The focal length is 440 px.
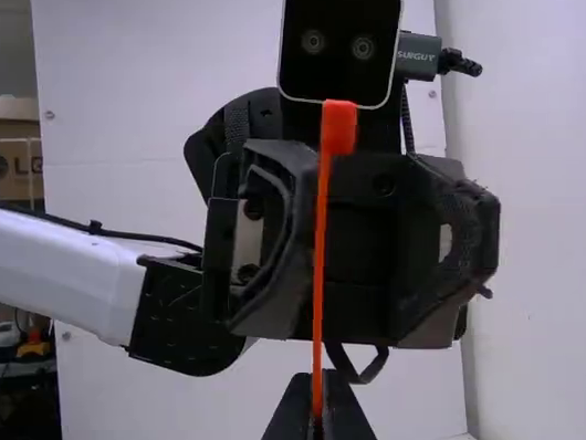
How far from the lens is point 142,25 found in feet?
2.682

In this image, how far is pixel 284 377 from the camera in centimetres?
81.6

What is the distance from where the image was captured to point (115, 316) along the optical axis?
24.4 cm

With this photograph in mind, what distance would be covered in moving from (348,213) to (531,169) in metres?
0.645

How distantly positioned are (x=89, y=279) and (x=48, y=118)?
0.656 m

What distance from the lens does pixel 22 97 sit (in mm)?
2611

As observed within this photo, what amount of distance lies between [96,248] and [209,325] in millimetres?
84

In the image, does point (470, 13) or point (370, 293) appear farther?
point (470, 13)

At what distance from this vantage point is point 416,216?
0.451 feet

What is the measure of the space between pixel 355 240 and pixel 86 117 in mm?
773

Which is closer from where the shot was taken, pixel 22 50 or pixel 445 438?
pixel 445 438

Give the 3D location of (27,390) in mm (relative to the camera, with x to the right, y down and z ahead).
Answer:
(-957, 616, 1584)

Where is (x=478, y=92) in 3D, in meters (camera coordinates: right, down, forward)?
(0.352, -0.243, 0.810)

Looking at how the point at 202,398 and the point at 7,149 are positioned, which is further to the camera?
the point at 7,149

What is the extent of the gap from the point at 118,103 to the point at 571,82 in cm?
73.8

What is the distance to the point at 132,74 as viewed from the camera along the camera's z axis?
811mm

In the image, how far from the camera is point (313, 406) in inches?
2.91

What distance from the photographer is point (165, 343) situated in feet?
0.780

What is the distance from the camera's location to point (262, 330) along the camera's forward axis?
0.457ft

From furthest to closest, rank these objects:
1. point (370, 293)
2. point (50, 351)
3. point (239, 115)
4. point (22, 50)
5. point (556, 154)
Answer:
point (22, 50) → point (50, 351) → point (556, 154) → point (239, 115) → point (370, 293)

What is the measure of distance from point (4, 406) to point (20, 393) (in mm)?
91

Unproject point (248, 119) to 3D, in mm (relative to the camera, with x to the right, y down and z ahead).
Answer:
(-24, -54, 238)

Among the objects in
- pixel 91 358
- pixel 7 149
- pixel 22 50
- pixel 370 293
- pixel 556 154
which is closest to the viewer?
pixel 370 293
